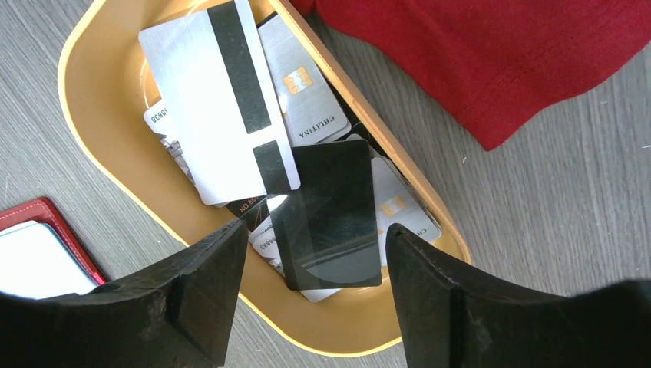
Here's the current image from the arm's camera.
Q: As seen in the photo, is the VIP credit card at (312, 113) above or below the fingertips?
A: Above
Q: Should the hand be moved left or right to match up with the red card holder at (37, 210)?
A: Left
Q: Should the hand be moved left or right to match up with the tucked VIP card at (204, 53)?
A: Left
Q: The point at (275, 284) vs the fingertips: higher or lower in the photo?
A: Lower
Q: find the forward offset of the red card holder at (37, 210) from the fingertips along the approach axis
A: 3.9 centimeters
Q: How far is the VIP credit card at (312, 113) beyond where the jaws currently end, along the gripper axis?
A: 3.9 centimeters
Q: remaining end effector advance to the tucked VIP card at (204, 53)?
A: 5.4 centimeters
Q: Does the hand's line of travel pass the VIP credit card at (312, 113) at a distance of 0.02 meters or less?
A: No
